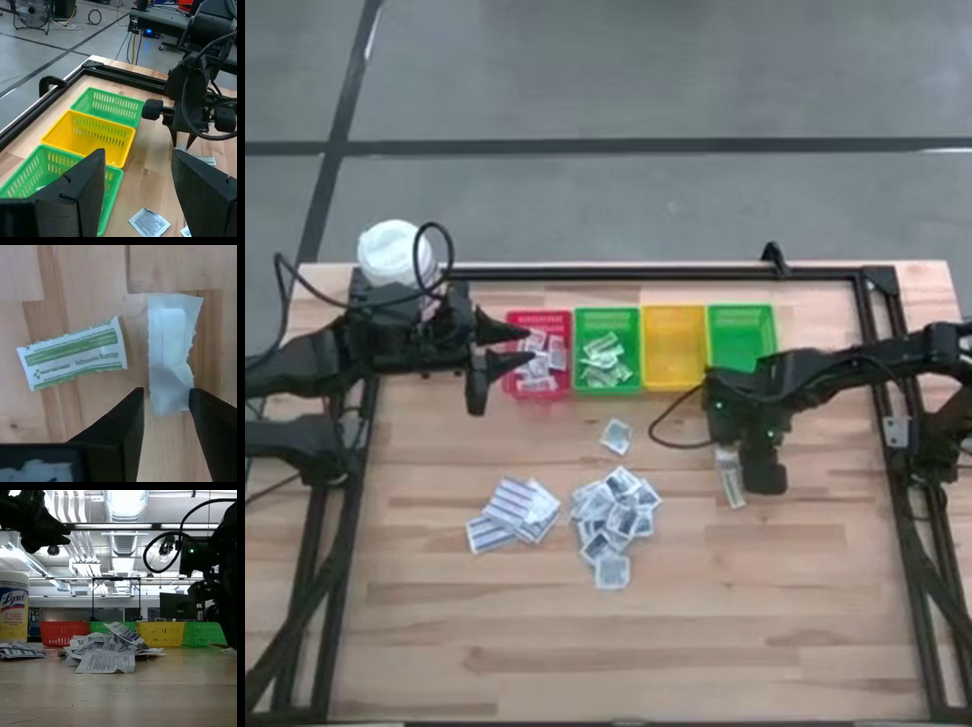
Now find how far the green-printed sachet at x=72, y=357 is from the plain white wrapped packet at x=170, y=349. I need it in centimetres. Leave out the unit. -> 4.8
How far away does the plain white wrapped packet at x=170, y=349 sit from the point where this was shot, in centimetres? Leave out the unit. -> 9.7
What distance separates the green-printed sachet at x=72, y=357 from the camera, in centimetres? Leave out the unit. -> 11.0
Find the real distance, not the image one, between the point at x=215, y=336 and the point at x=164, y=365. I need it in centimetres. Leave out the unit. -> 2.7
Checking: how far is the point at x=64, y=377 from my camera right now, in centimetres? Leave out the unit. -> 11.5
Who is nearer to the camera, the point at x=215, y=336 or the point at x=57, y=422? -> point at x=215, y=336
Do you think the point at x=67, y=438 or the point at x=164, y=365 is closer to the camera? -> point at x=164, y=365
